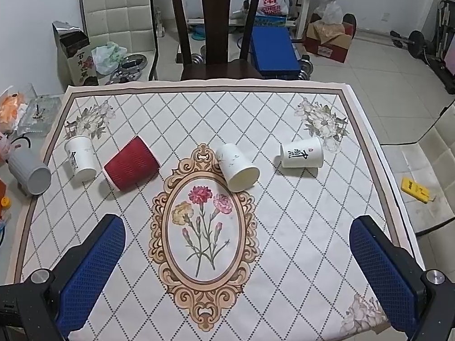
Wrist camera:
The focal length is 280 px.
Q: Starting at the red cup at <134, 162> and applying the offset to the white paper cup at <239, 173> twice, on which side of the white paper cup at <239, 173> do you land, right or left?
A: right
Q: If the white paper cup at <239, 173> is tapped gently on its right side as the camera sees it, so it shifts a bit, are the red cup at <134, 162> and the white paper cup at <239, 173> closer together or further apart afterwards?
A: closer together
